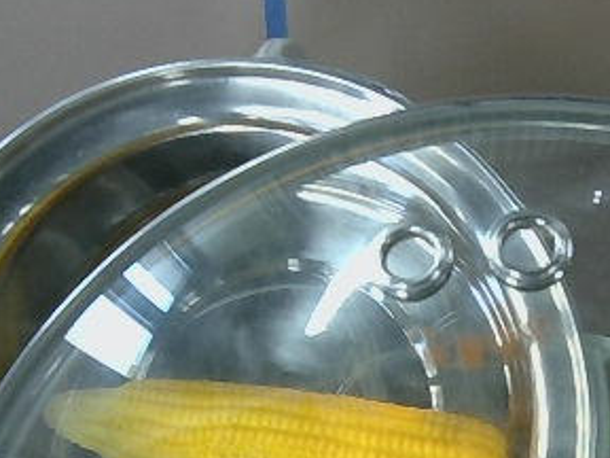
pixel (253,147) depth estimate ... 14.2in
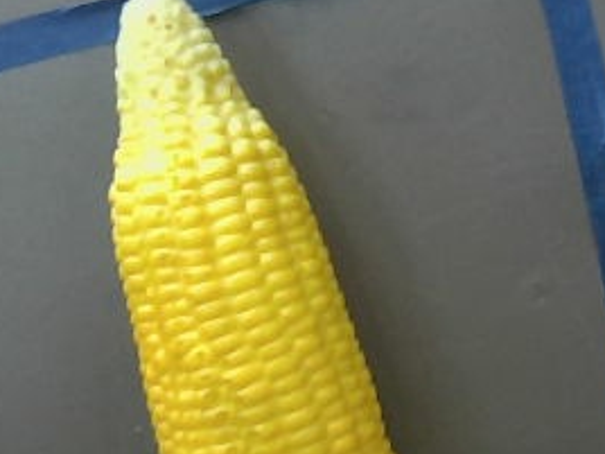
pixel (391,249) depth estimate ... 9.9in
